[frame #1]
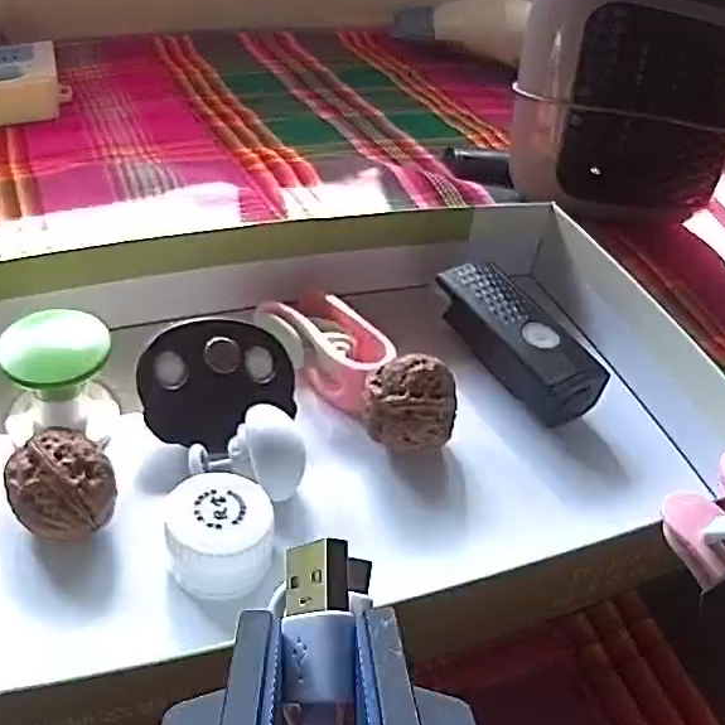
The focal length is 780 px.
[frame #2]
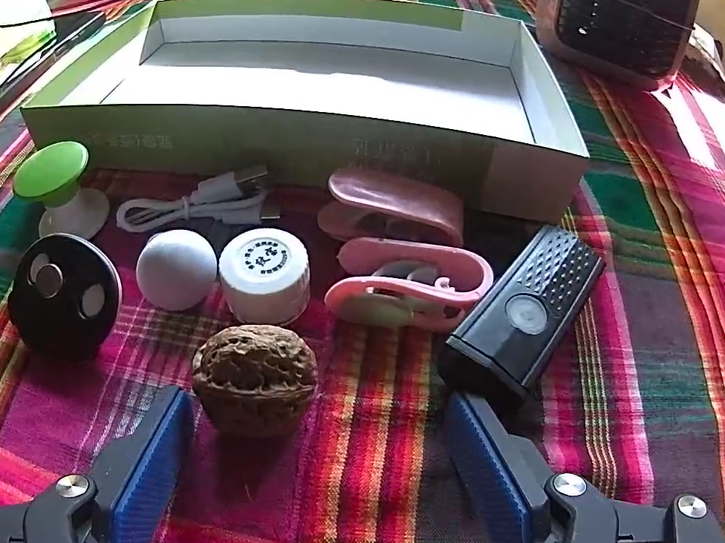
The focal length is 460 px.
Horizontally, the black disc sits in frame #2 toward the left.
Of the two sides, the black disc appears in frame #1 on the left.
